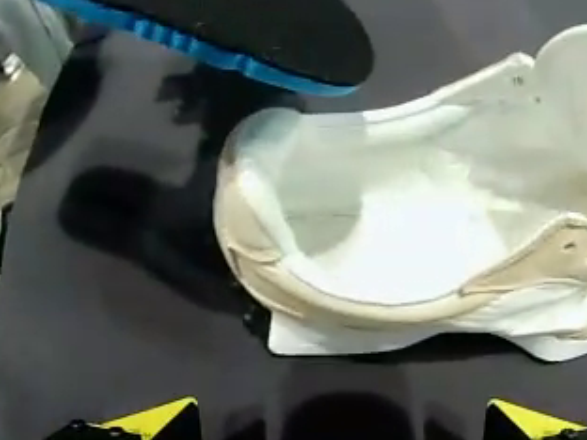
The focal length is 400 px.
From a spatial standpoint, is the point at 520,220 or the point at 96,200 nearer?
the point at 520,220

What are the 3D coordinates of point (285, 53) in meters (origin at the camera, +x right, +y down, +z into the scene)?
(-0.003, -0.038, 0.086)

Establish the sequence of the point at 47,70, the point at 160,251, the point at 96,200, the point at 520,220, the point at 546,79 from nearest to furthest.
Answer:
1. the point at 546,79
2. the point at 520,220
3. the point at 160,251
4. the point at 96,200
5. the point at 47,70

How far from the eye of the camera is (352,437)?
0.18 meters

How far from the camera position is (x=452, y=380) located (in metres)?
0.18

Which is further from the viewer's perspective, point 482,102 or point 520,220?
point 520,220

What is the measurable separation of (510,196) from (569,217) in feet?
0.28

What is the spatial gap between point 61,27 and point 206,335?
149.8 centimetres

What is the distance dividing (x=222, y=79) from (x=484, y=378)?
0.28 m

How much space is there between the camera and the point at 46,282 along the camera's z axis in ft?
0.81

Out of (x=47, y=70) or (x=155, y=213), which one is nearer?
(x=155, y=213)

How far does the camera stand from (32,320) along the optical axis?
0.24 metres

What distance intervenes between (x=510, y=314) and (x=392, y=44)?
248mm

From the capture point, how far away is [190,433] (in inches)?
3.87

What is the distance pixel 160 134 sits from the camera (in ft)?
0.94

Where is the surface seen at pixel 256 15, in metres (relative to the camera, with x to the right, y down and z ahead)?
(-0.010, -0.049, 0.086)

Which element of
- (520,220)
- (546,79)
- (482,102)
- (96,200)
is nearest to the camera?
(546,79)

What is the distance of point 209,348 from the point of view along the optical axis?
211mm

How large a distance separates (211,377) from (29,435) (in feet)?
0.51

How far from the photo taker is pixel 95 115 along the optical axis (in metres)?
0.31

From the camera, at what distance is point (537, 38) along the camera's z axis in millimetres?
289

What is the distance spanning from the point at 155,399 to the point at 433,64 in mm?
304

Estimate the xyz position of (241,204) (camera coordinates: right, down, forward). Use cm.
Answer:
(-1.5, -0.5, 11.1)
